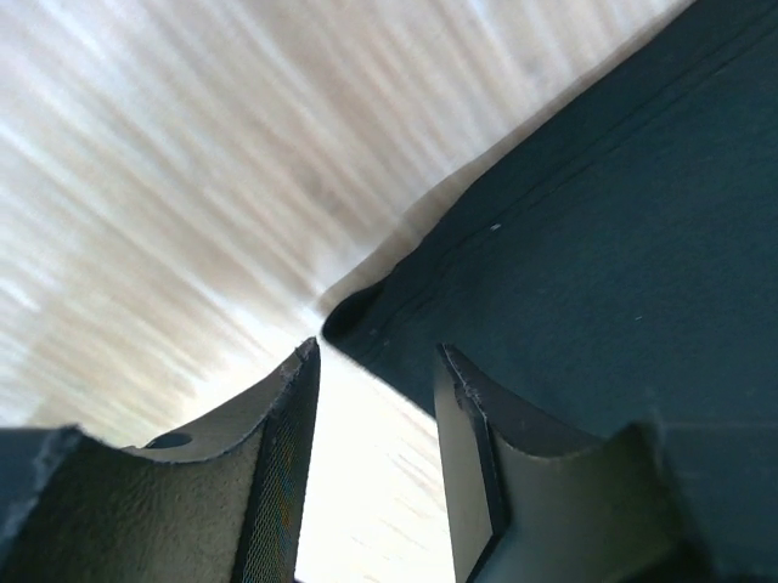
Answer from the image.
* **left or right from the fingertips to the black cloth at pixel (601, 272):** right
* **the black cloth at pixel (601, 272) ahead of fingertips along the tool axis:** 3.2cm
